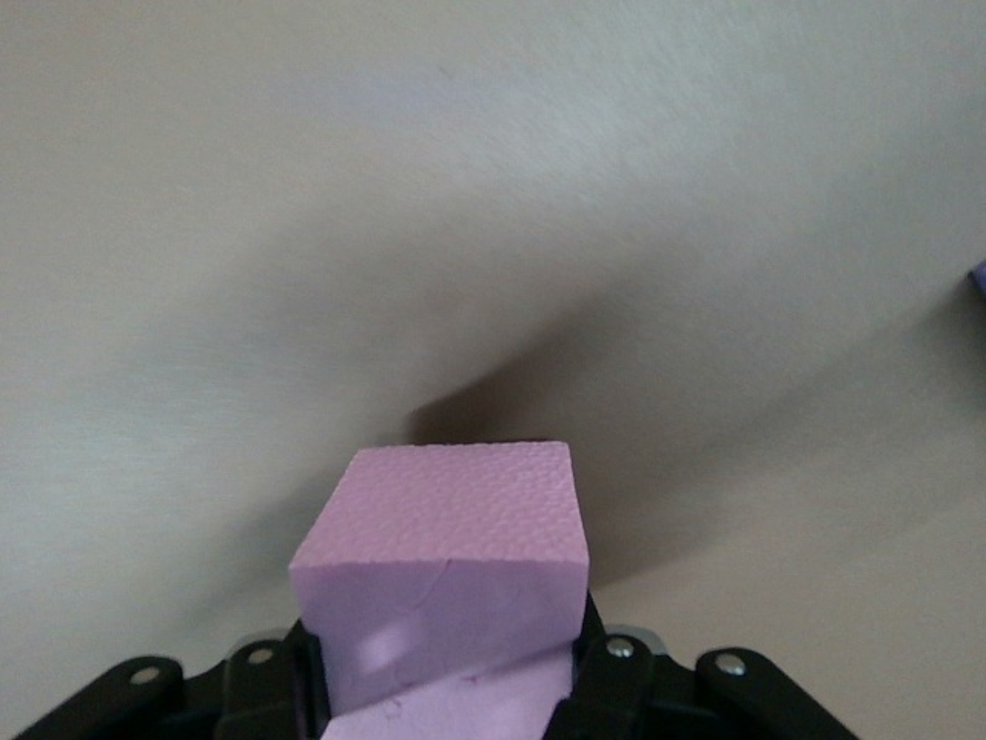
Is the pink block at 439,566 small enough across to fit a 4 inches opening?
[a] No
[b] Yes
b

If I'm looking through this camera, how far away is the pink block at 439,566?
[a] 2.4 inches
[b] 4.7 inches
b

